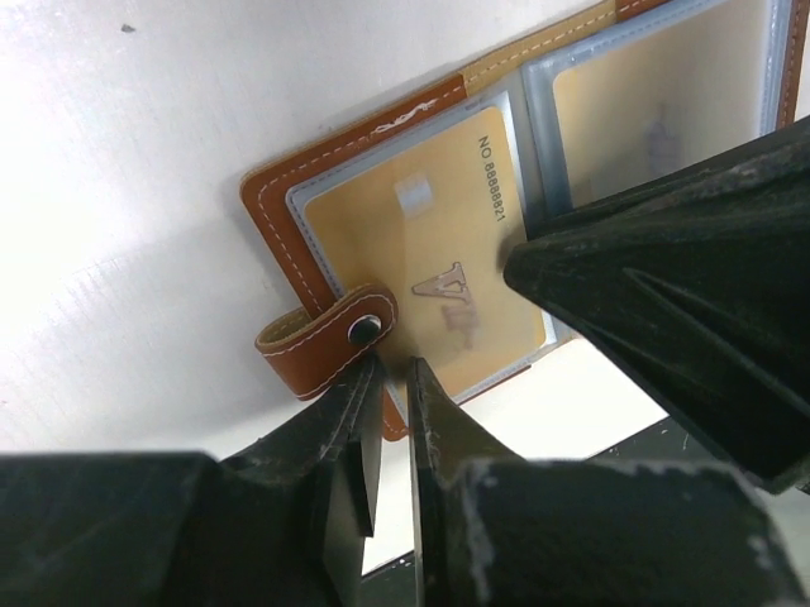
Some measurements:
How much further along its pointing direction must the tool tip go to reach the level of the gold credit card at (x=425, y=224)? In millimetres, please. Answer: 15
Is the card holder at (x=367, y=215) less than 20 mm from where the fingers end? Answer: no
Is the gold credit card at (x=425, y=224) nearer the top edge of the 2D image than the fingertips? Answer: yes
